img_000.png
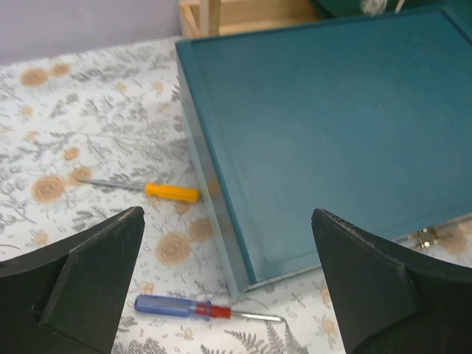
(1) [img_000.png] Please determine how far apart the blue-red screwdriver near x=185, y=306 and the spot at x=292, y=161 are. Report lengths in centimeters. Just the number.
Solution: 19.5
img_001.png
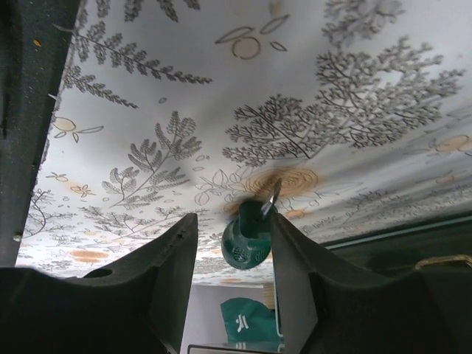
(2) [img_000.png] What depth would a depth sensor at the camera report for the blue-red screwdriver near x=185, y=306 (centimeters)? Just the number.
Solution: 30.7
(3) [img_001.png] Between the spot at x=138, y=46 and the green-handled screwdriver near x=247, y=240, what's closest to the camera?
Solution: spot at x=138, y=46
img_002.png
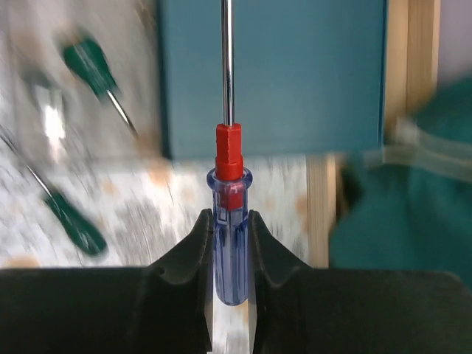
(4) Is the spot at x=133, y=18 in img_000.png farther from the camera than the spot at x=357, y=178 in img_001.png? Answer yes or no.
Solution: Yes
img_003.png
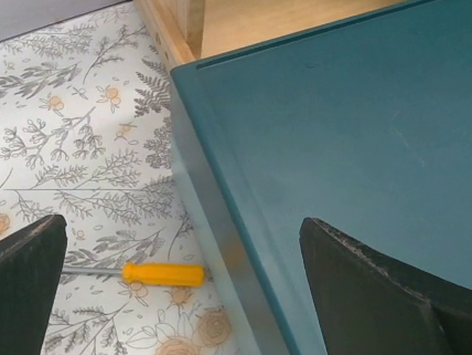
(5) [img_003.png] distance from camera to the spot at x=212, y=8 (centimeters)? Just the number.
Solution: 47.8
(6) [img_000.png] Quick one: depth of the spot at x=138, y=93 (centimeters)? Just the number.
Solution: 44.9
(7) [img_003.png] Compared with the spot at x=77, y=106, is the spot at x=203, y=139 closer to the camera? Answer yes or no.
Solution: Yes
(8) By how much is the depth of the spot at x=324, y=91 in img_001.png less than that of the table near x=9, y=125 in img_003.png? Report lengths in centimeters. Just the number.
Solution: 30.8
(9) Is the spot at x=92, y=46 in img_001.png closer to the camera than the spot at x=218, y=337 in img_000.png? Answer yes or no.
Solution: Yes
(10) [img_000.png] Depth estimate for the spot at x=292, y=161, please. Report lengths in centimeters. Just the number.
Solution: 22.8
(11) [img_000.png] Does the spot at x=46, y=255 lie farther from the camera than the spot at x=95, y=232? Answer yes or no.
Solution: No
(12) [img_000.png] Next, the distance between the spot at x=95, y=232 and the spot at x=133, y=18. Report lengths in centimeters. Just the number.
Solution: 48.4
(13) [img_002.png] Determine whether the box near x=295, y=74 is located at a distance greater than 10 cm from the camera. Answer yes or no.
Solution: Yes
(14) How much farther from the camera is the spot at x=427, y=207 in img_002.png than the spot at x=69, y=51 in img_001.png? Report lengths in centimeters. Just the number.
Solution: 25.8
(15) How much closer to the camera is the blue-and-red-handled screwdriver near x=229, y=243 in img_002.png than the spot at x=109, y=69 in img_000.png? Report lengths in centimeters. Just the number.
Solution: 34.4
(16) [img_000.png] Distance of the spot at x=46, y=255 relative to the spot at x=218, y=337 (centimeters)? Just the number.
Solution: 27.3
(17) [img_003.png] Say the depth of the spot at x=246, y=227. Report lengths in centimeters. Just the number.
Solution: 22.8
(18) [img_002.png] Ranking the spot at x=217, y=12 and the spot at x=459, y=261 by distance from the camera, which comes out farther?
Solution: spot at x=459, y=261
